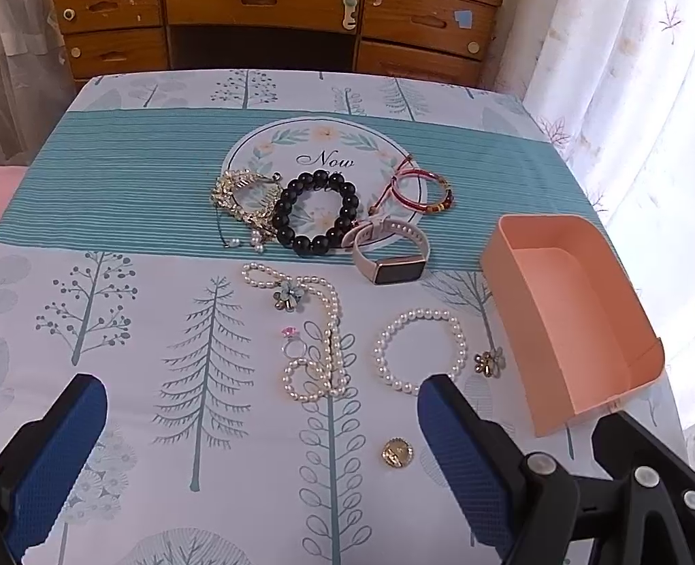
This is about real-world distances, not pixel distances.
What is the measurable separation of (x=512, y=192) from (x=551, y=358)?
0.234 m

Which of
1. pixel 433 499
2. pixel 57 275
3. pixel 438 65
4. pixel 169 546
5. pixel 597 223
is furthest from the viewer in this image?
pixel 438 65

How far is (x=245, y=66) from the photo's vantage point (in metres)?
0.996

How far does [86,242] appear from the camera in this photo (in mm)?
317

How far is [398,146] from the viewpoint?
0.460 m

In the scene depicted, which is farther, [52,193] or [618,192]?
[618,192]

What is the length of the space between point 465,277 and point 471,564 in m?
0.233

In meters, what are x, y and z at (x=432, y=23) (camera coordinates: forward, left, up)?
(0.886, -0.242, 0.629)

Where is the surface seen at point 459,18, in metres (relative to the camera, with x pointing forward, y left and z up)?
(0.871, -0.312, 0.639)

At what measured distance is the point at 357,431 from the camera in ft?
0.876

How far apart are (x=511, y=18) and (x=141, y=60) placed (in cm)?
99.4

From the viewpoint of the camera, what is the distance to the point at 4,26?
691 millimetres

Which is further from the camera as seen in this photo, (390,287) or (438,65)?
(438,65)

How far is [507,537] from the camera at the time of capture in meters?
0.068

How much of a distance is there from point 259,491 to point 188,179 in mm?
294

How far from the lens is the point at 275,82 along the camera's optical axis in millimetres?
515

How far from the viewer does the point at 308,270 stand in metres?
0.338
